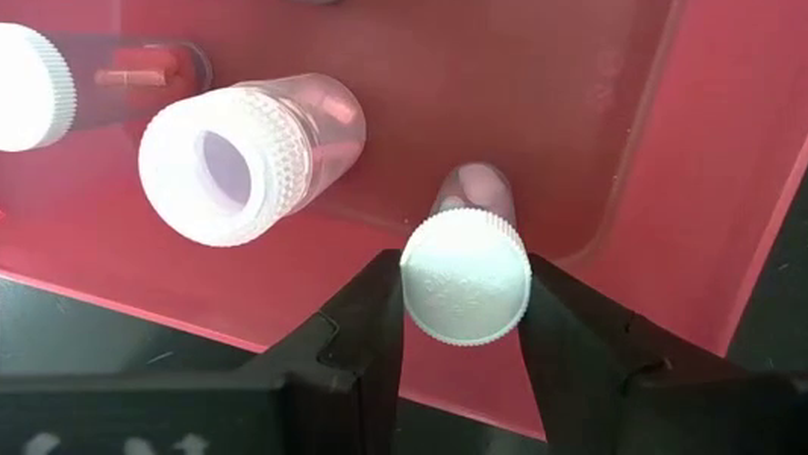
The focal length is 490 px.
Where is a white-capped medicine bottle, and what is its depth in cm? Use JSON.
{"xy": [467, 278], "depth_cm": 9.4}
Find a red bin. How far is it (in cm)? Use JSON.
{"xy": [593, 90], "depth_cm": 14.6}
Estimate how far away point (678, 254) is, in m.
0.115
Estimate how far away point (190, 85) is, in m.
0.157
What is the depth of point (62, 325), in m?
0.221
